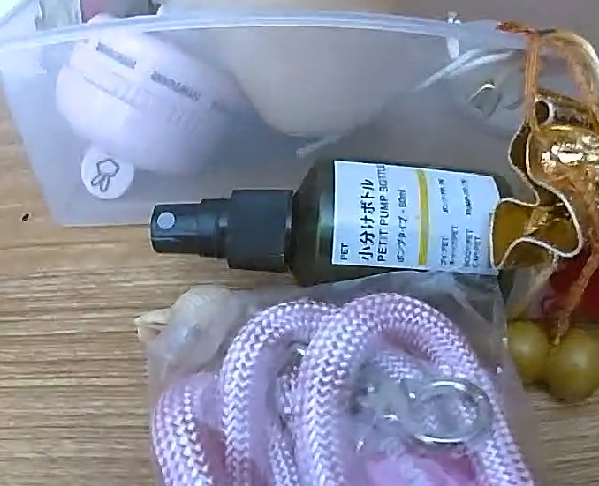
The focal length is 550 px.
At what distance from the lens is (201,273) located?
0.528ft

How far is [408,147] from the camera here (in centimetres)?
14.9

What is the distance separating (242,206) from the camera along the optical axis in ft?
0.45

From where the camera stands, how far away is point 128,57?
12.8 centimetres

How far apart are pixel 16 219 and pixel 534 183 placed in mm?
167

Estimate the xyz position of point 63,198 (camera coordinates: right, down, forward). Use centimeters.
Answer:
(-7.6, -1.7, 16.5)

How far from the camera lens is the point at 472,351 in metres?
0.12

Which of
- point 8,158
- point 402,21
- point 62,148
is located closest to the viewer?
point 402,21

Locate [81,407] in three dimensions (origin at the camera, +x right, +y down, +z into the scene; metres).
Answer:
(-0.057, 0.040, 0.128)

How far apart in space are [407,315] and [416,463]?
0.03 meters

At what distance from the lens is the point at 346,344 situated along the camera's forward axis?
0.11 metres

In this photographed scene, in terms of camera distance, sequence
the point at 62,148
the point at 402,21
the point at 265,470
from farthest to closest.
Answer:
1. the point at 62,148
2. the point at 402,21
3. the point at 265,470

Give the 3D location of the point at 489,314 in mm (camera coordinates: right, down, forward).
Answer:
(45, 16, 122)

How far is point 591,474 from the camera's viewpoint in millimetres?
116

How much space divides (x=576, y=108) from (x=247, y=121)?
83mm

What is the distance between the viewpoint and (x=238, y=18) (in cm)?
12.0

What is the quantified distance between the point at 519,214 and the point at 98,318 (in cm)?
11.5

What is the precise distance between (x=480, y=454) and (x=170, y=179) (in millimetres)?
115

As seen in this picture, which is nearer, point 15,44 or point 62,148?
point 15,44

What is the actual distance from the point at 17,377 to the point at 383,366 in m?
0.10

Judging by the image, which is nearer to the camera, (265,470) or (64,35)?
(265,470)

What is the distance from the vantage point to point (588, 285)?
12.4cm
